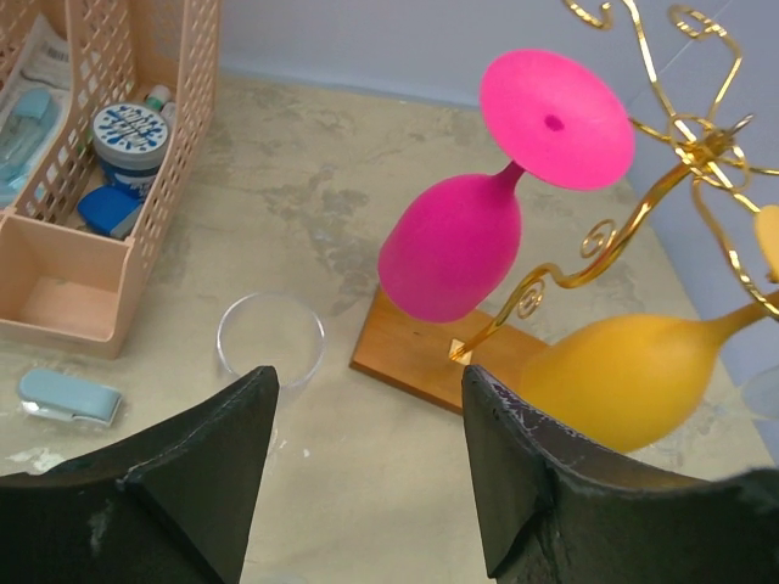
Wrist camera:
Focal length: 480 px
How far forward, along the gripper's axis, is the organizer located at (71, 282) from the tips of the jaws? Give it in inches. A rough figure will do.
Approx. 8 in.
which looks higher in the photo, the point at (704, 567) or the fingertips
The fingertips are higher in the photo.
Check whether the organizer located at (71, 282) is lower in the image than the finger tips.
No.
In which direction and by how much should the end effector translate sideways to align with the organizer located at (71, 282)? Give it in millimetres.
Looks like 274 mm left.
